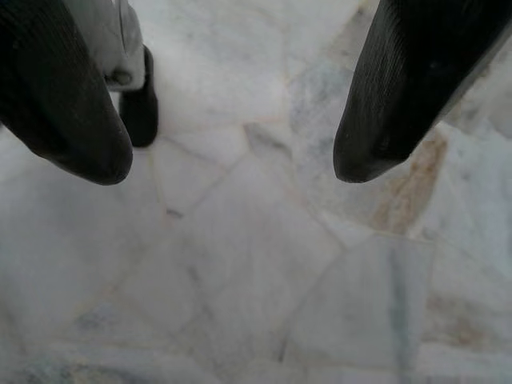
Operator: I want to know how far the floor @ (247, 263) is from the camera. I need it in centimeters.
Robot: 69.4
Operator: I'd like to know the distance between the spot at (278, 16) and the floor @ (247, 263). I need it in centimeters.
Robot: 54.1
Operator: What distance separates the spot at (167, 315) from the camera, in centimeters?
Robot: 65.8
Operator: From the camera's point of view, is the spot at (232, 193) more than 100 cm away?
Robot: No.
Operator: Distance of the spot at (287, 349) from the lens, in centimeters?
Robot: 72.1
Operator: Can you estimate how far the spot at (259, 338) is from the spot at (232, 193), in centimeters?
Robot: 31.8
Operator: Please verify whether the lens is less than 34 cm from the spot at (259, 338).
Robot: No.
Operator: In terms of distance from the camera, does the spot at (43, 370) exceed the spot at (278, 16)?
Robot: No.
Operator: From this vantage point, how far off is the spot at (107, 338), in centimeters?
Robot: 63.4
